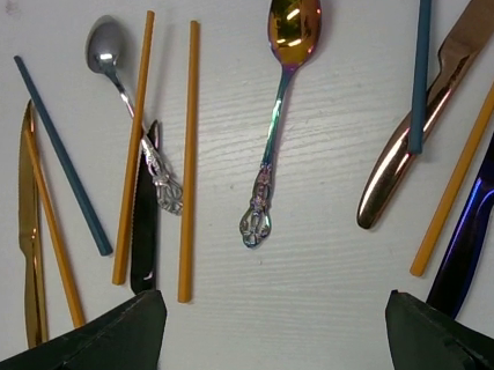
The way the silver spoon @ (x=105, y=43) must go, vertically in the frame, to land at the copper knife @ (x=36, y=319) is down.
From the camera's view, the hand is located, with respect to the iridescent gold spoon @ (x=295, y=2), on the left.
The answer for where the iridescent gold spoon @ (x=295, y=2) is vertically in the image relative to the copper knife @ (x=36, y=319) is up.
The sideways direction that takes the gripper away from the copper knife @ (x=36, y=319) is right.
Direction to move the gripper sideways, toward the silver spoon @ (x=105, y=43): left.
